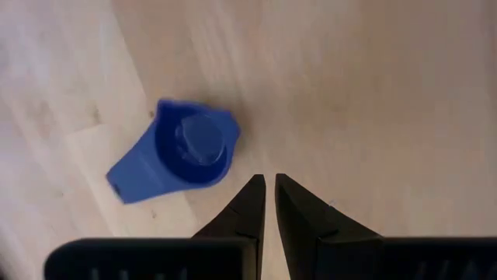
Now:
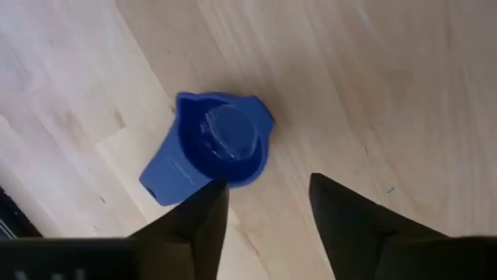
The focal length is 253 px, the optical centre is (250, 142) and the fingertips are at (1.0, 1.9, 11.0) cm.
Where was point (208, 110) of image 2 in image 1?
[184, 117]
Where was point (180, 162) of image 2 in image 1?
[150, 162]
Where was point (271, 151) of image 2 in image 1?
[234, 160]
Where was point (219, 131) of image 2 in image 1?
[190, 137]
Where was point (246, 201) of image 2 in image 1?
[207, 202]
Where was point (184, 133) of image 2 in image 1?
[159, 135]
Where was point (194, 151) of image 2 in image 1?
[166, 153]
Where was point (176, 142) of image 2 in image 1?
[151, 143]
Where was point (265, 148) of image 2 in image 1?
[229, 156]
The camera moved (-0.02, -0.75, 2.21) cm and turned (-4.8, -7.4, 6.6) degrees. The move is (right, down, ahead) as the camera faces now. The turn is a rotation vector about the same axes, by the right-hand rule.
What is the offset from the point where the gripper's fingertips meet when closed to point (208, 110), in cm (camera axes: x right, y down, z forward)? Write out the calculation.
Match in image 1: (184, 117)
Lens distortion: small
With the camera's turn undone = (184, 117) rotated by (4.8, 7.4, -6.6) degrees = (214, 102)
Parallax in y = 102 - 110 = -8 px, too small to triangulate
Estimated depth ≈ 13.6 cm
Right of the camera = (x - centre x) · depth / focal length = (208 - 250) · 13.6 / 253 = -2.3 cm
Down from the camera = (y - centre y) · depth / focal length = (110 - 142) · 13.6 / 253 = -1.7 cm
From the fingertips = (right, down, depth) - fingertips = (-2.3, -1.7, 13.6) - (1.0, 1.9, 11.0) = (-3.3, -3.6, 2.6) cm
Between the fingers? no
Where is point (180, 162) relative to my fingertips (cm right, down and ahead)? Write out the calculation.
Match in image 1: (150, 162)
Lens distortion: small, but the point shifts too little to triangulate reliably
Estimated depth ≈ 14.7 cm
Right of the camera = (x - centre x) · depth / focal length = (180 - 250) · 14.7 / 253 = -4.1 cm
Down from the camera = (y - centre y) · depth / focal length = (162 - 142) · 14.7 / 253 = 1.2 cm
From the fingertips = (right, down, depth) - fingertips = (-4.1, 1.2, 14.7) - (1.0, 1.9, 11.0) = (-5.1, -0.7, 3.7) cm
Between the fingers? no
